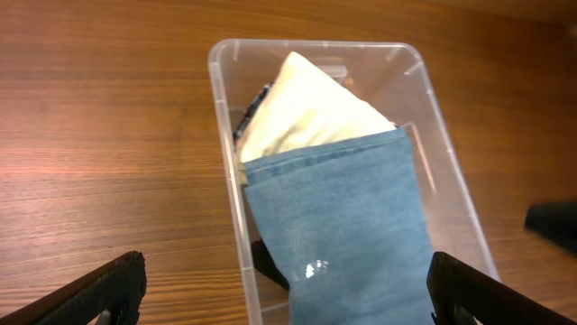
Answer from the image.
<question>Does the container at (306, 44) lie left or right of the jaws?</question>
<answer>right</answer>
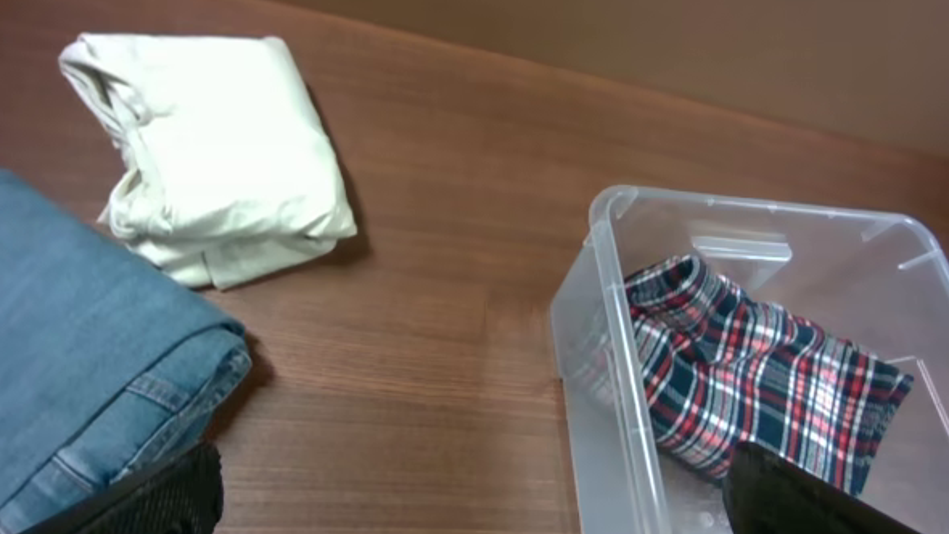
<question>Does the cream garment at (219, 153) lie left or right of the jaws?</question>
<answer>left</answer>
